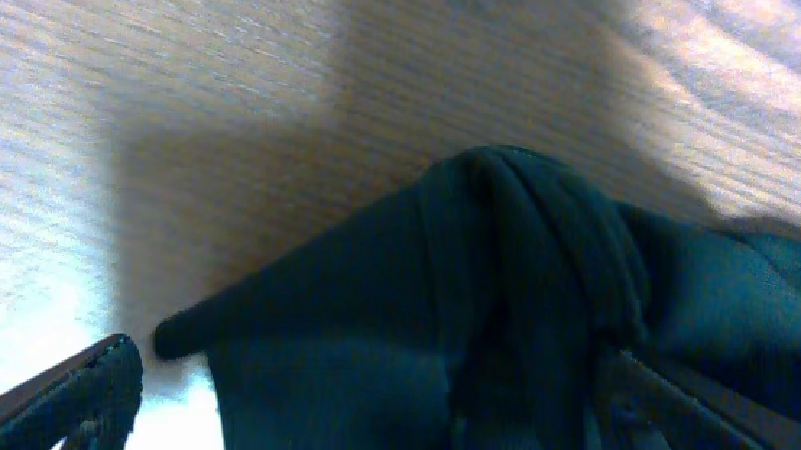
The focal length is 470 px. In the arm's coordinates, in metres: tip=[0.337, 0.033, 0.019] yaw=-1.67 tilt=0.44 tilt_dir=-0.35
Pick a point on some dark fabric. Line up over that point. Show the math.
Dark fabric: at (407, 339)
Going straight down, the gripper lands at: (342, 330)
Offset right in the image: about 0.015 m
Offset up in the image: about -0.001 m
Image right, in the arm's axes = (cos(yaw), sin(yaw)) = (cos(-1.67), sin(-1.67)) = (-0.099, -0.995)
Image up, in the arm's axes = (-sin(yaw), cos(yaw)) = (0.995, -0.099)
Move = offset right * image right + offset up * image up = 0.015 * (-0.099, -0.995) + (-0.001) * (0.995, -0.099) = (-0.002, -0.015) m
New position = tip + move = (0.337, 0.033) + (-0.002, -0.015) = (0.335, 0.018) m
Length of the move = sqrt((-0.002)^2 + (-0.015)^2) = 0.015 m
Lined up to begin with (within 0.02 m)? 0.015 < 0.02, so yes
